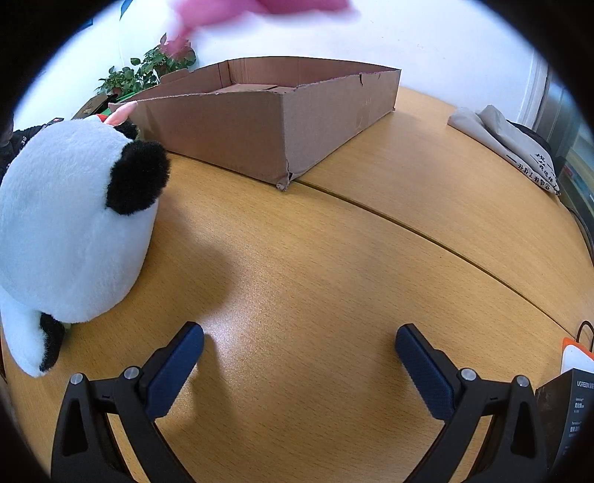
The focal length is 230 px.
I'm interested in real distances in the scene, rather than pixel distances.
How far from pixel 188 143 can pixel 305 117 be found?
140 mm

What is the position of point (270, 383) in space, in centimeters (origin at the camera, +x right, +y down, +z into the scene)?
(-1.3, 6.0, 9.7)

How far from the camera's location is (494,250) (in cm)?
14.5

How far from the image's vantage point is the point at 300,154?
0.560ft

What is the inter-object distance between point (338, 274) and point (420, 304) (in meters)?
0.053

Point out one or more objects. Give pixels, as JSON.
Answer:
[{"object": "dark UGREEN package", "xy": [568, 413]}, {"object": "grey cloth bag", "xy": [512, 145]}]

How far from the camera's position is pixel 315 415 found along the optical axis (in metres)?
0.087

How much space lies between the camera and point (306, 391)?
0.095 metres

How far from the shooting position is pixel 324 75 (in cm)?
35.1

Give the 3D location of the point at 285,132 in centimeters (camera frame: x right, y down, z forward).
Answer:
(-0.9, -8.6, 14.1)

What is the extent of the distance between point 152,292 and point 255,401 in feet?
0.306

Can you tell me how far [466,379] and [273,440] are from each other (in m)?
0.086

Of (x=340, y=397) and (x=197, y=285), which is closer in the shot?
(x=340, y=397)

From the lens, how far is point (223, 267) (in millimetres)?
137

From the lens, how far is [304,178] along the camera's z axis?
0.629 feet

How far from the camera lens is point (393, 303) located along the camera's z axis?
12.1cm

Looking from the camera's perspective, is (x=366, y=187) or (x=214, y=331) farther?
(x=366, y=187)

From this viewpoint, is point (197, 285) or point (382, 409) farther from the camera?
point (197, 285)
